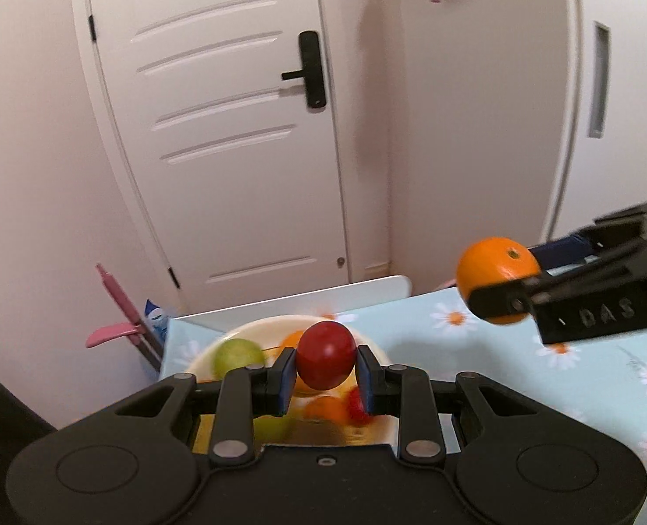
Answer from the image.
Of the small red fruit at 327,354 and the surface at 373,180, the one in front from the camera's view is the small red fruit at 327,354.
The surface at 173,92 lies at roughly 0.921 m from the camera.
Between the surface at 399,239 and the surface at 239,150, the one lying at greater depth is the surface at 399,239.
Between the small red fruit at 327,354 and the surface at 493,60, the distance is 0.610 m.
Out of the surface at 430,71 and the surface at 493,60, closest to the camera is the surface at 493,60.
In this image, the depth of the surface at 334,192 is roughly 1.252 m.
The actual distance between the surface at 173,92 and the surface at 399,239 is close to 1.024 m.
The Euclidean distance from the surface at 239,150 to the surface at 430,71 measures 0.696 m.
